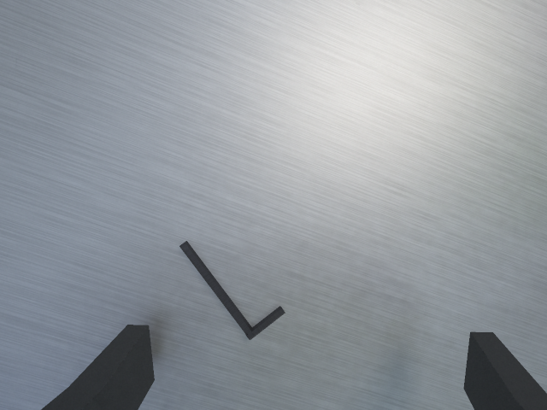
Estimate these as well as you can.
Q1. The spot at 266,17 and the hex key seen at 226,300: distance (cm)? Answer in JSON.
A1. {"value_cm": 10.4}

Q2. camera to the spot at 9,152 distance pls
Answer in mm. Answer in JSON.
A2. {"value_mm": 144}

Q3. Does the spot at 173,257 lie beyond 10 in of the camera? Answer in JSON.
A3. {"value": false}

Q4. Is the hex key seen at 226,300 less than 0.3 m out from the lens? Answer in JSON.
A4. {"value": true}

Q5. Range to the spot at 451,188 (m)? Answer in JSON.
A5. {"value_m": 0.159}

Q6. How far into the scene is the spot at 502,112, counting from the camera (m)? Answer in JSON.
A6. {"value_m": 0.162}

